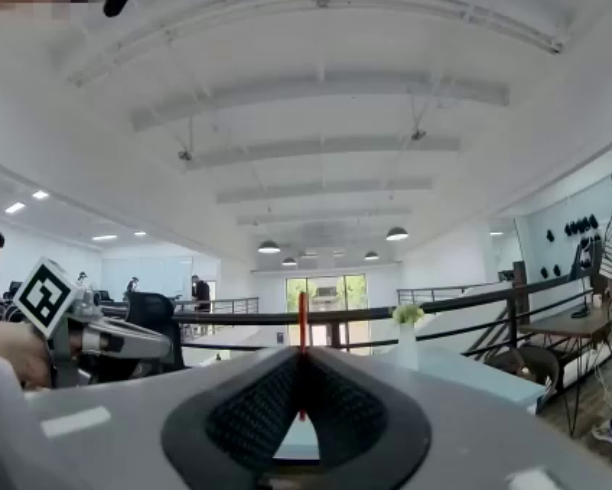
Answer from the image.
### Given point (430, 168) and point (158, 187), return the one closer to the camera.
point (158, 187)

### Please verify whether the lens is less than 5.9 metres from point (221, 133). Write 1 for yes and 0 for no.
1

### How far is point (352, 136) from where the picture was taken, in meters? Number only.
3.70

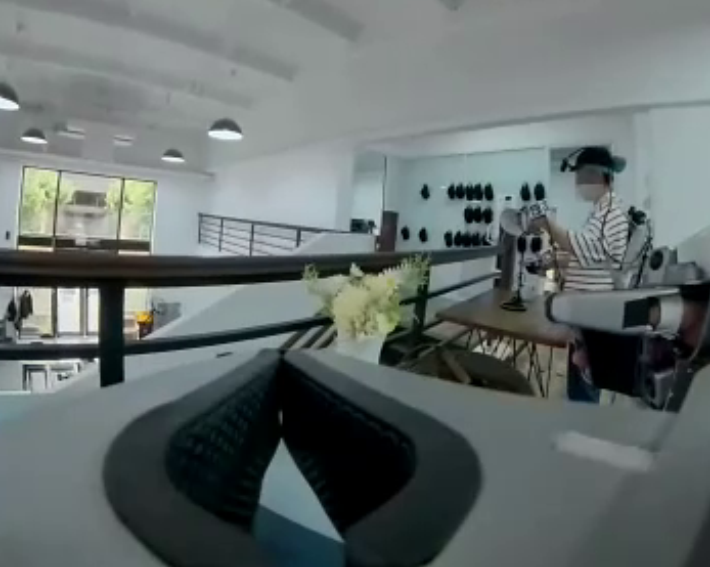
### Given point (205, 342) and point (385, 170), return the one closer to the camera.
point (205, 342)

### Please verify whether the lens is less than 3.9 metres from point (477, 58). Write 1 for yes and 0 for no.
1

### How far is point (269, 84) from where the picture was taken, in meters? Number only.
4.39

